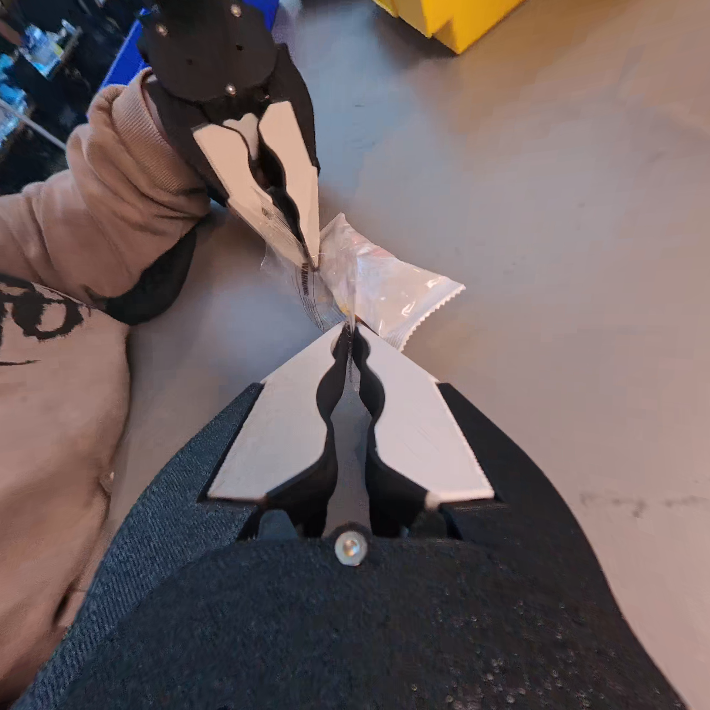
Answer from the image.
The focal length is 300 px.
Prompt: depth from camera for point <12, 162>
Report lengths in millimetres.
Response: 2409 millimetres or so.

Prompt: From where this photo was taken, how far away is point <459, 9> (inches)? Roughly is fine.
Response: About 8 inches.

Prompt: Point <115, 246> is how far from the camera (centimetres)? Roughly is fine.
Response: 31 centimetres.

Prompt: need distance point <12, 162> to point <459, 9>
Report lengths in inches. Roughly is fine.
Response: roughly 151 inches

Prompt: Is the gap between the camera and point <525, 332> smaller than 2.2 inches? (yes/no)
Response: no

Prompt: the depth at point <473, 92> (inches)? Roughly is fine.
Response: About 8 inches from the camera.

